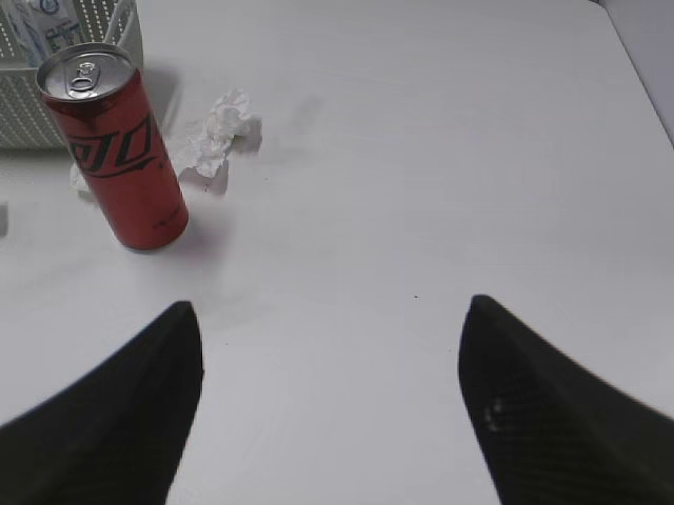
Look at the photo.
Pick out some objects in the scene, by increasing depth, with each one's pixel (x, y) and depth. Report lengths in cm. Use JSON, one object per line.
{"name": "red soda can", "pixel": [97, 99], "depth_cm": 28.2}
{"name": "white plastic basket", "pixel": [25, 123], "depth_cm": 41.1}
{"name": "crumpled white tissue", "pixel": [205, 152], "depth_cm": 43.3}

